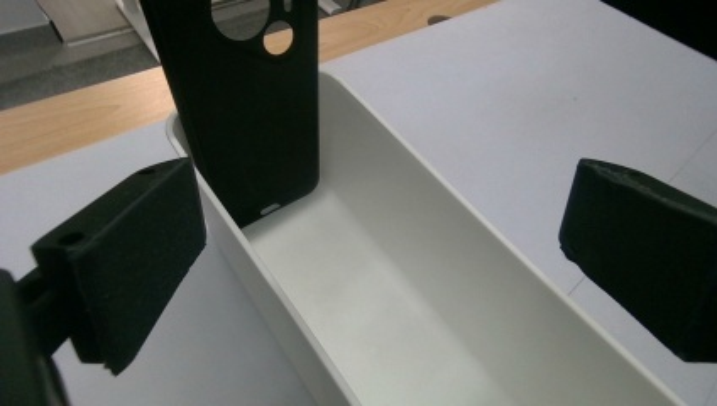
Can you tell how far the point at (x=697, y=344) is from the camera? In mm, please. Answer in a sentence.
The depth of the point at (x=697, y=344) is 64 mm.
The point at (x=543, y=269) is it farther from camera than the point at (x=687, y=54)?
No.
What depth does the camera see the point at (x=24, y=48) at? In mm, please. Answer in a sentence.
The depth at the point at (x=24, y=48) is 1271 mm.
